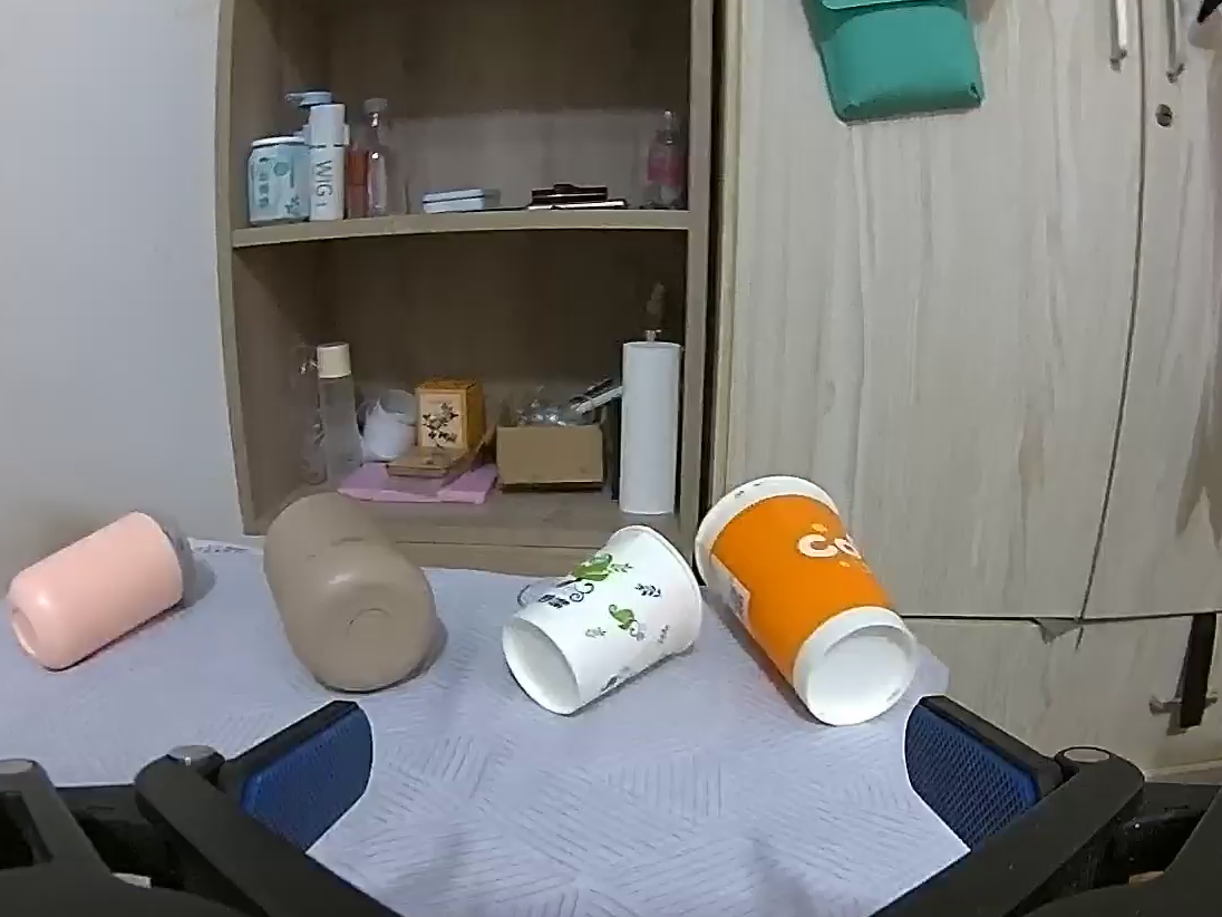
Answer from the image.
Suppose the picture is spun 180°: on which side of the pink cup at pixel x=97, y=589 does the orange paper cup at pixel x=772, y=543 land, right or left?
(a) left (b) right
a
Turn this picture upside down. Is the pink cup at pixel x=97, y=589 then on the left or right of the orange paper cup at pixel x=772, y=543?
(a) left (b) right
b
